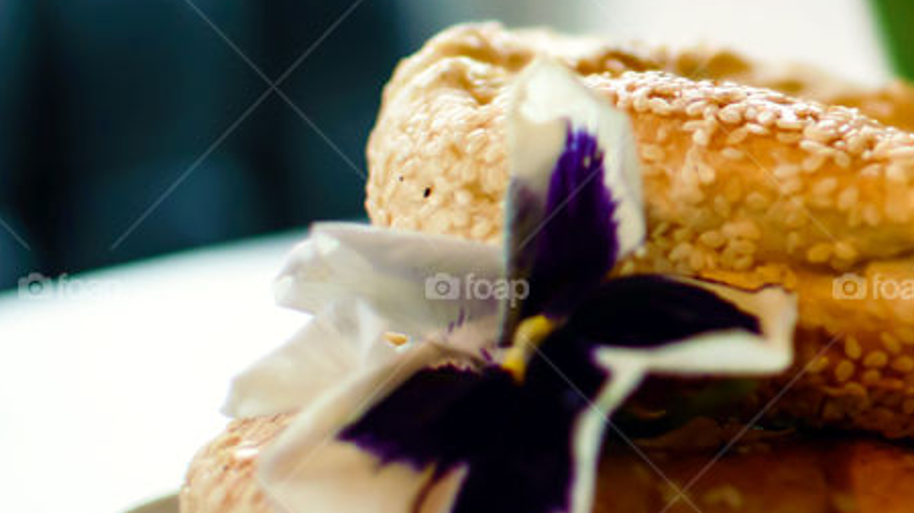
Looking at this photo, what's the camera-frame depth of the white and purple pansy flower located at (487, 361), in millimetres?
351mm or so.
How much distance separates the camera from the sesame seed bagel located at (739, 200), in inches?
It's about 14.8in away.
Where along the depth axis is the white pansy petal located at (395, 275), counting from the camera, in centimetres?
Approximately 35.0cm.
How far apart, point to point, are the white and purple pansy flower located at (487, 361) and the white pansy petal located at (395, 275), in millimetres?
The distance is about 16mm.
